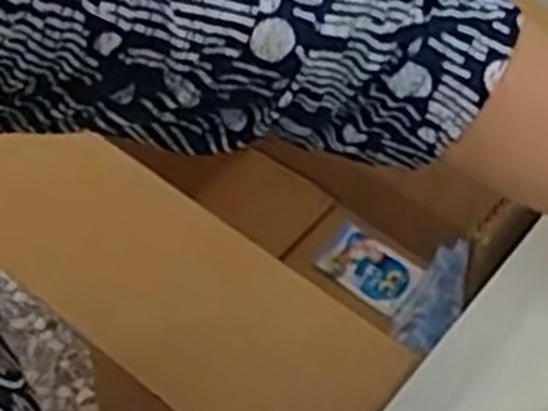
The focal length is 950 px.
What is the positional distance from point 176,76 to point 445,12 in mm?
106

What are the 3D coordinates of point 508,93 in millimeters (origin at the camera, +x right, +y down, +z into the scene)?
(85, -41, 351)

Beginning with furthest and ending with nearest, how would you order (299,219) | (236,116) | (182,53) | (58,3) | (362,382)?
(299,219) > (362,382) > (236,116) > (182,53) > (58,3)

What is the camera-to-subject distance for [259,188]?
41.85 inches

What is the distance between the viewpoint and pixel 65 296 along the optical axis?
2.057ft

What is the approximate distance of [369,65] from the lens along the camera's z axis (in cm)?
35.2

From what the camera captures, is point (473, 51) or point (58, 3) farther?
point (473, 51)

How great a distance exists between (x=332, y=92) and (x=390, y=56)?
25 millimetres

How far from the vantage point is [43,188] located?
0.644 meters

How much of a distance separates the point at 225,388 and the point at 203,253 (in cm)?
9.4

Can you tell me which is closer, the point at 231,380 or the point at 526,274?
the point at 526,274

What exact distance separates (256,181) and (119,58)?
77.5cm

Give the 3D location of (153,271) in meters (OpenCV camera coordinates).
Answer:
(-0.082, 0.044, 0.635)

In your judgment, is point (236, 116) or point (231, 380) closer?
point (236, 116)

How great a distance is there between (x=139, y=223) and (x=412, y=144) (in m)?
0.307

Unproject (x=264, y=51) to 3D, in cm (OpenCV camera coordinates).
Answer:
(-0.3, -5.2, 32.0)

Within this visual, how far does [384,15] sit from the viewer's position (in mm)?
345

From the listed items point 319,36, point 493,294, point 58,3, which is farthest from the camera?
point 493,294

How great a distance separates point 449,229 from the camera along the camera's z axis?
3.100ft

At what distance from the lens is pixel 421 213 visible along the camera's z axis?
37.68 inches

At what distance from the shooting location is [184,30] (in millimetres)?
296

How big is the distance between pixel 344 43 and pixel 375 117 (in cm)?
4.4

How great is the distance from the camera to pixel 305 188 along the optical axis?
104.2cm
